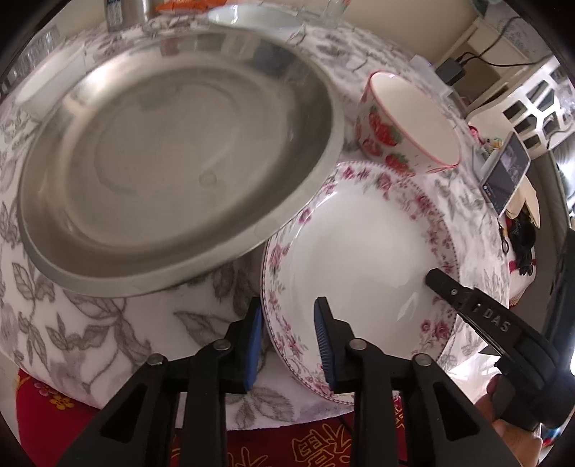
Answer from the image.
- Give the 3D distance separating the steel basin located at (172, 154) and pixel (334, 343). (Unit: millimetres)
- roughly 139 millimetres
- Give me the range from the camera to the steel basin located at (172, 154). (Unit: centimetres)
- About 11.9 centimetres from the camera.
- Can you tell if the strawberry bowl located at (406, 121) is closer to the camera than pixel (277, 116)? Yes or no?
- no
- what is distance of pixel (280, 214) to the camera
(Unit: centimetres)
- I'd say 8.5 centimetres.
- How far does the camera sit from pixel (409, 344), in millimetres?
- It's about 154 millimetres away.
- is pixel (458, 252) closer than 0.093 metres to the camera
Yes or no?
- no
